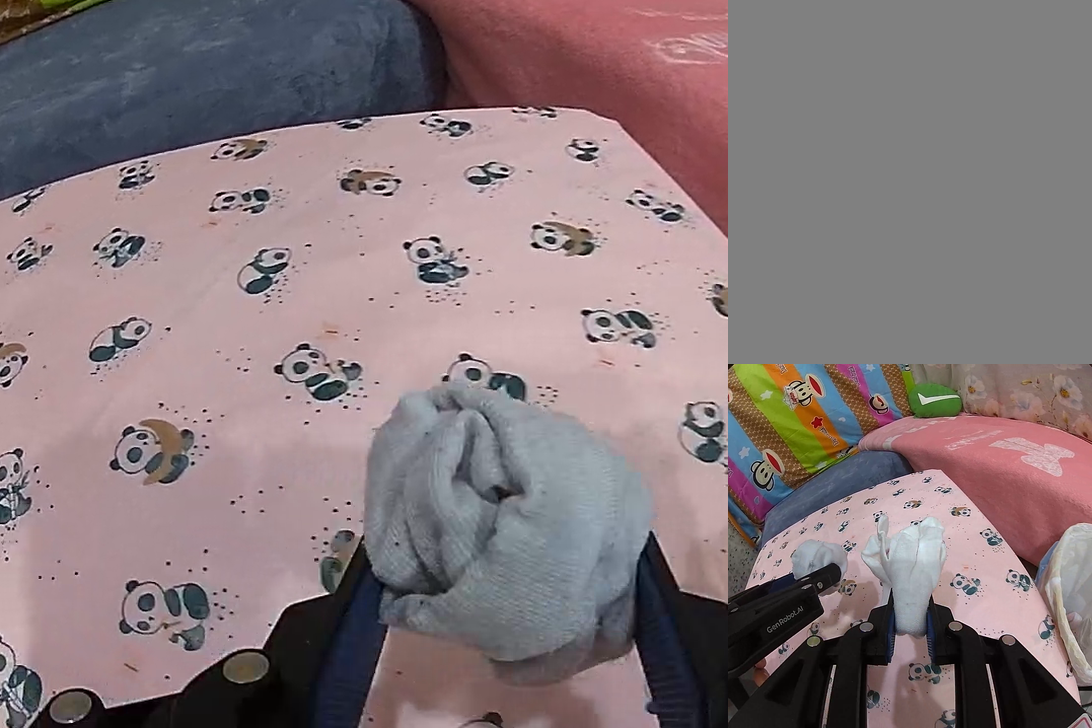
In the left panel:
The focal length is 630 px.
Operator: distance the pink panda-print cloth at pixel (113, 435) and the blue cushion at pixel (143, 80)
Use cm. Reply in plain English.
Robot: The pink panda-print cloth at pixel (113, 435) and the blue cushion at pixel (143, 80) are 41.1 cm apart.
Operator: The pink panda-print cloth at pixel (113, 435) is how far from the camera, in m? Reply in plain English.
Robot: The pink panda-print cloth at pixel (113, 435) is at a depth of 0.245 m.
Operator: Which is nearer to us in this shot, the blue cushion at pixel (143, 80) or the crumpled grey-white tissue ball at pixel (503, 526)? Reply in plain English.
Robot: From the camera's viewpoint, the closer of the blue cushion at pixel (143, 80) and the crumpled grey-white tissue ball at pixel (503, 526) is the crumpled grey-white tissue ball.
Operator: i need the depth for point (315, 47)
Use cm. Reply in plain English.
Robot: The estimated depth of point (315, 47) from the camera is 57.4 cm.
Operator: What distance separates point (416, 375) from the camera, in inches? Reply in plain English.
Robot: Along the camera's viewing axis, point (416, 375) is 10.1 in out.
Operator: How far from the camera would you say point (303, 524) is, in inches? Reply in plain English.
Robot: From the lens, point (303, 524) is about 8.5 in away.
